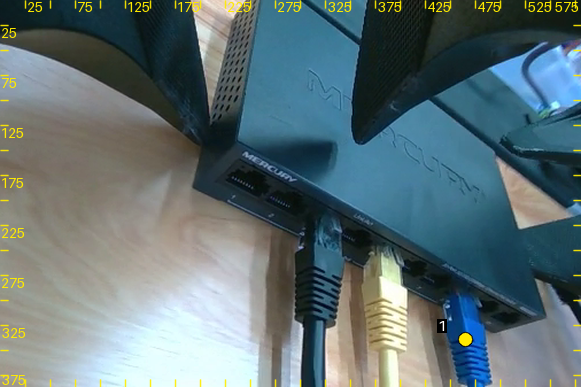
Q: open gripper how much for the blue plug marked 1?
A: 1.3 cm.
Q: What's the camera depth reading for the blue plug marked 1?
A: 15.8 cm.
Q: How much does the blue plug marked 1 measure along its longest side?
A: 3.1 cm.
